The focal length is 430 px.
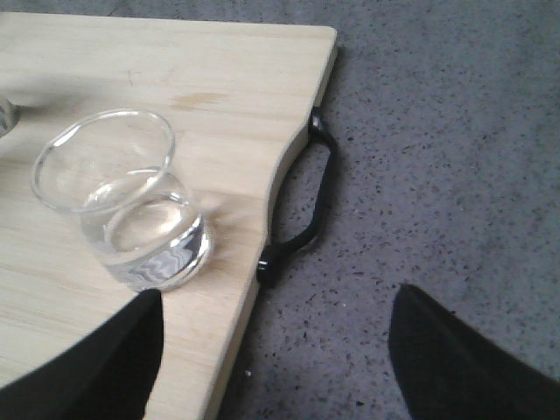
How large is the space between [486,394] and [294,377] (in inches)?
4.28

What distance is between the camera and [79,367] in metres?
0.076

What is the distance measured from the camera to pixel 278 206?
22.0cm

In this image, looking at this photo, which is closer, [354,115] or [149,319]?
[149,319]

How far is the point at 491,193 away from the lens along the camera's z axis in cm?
21.3

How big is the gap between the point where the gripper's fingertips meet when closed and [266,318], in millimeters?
69

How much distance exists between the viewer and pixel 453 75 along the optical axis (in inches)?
10.87

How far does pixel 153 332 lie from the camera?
0.332 ft

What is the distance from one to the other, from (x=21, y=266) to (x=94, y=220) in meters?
0.075

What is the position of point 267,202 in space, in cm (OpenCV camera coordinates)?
(-0.8, 0.1, 20.1)

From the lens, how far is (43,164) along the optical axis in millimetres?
154

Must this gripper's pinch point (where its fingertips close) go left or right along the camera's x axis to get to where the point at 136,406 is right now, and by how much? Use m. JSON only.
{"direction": "left", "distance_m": 0.032}

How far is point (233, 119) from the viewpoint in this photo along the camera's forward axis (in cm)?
24.3

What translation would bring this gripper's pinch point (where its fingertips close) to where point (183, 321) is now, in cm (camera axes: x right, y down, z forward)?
(-3.9, 1.5, 4.9)

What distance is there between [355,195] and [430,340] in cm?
13.5

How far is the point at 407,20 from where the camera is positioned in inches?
12.78

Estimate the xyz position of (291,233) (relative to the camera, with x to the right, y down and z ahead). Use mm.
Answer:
(4, 16, 208)

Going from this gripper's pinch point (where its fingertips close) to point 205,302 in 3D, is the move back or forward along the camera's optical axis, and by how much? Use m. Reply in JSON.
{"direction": "forward", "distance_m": 0.053}

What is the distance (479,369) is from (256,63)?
239mm

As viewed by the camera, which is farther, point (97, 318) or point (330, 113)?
point (330, 113)

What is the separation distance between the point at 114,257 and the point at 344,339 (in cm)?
9.5

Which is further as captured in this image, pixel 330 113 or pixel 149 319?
pixel 330 113

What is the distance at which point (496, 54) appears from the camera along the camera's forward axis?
28.6cm

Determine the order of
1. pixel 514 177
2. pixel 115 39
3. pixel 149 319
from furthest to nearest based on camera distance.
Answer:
pixel 115 39
pixel 514 177
pixel 149 319

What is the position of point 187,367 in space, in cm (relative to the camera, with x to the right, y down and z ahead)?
(-3.4, 6.0, 15.4)

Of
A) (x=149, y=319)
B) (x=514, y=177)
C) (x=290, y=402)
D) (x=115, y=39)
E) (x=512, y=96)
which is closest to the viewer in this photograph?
(x=149, y=319)

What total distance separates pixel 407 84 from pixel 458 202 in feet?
0.324
